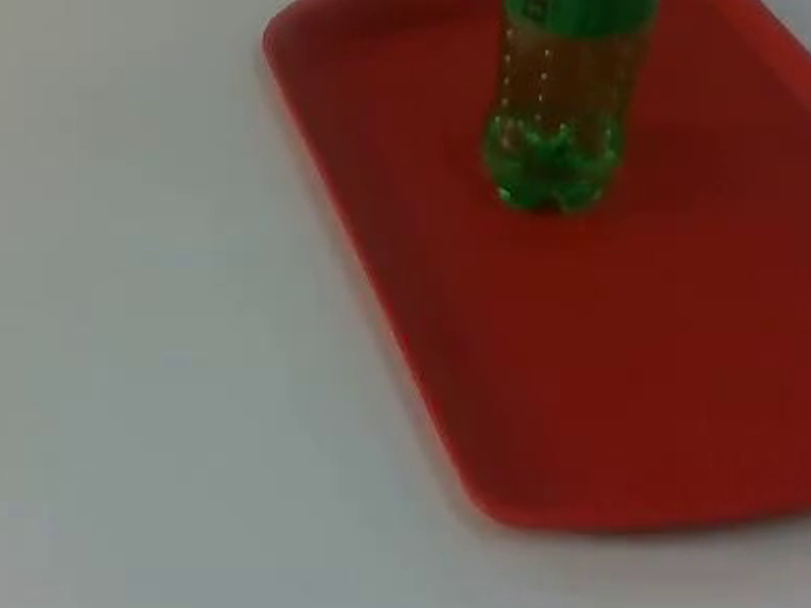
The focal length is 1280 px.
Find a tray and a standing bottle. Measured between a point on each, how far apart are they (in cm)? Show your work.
Tray: pixel (646, 423), depth ≈ 50.6 cm
Standing bottle: pixel (561, 47), depth ≈ 52.3 cm
Offset in the image plane ≈ 15.5 cm
Depth offset = 52.3 − 50.6 = 1.7 cm
Total distance = √(offset in the image plane² + depth offset²) = √(15.5² + 1.7²) = 15.6 cm
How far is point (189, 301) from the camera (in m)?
0.560
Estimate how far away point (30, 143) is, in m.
0.638
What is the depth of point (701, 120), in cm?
63.0
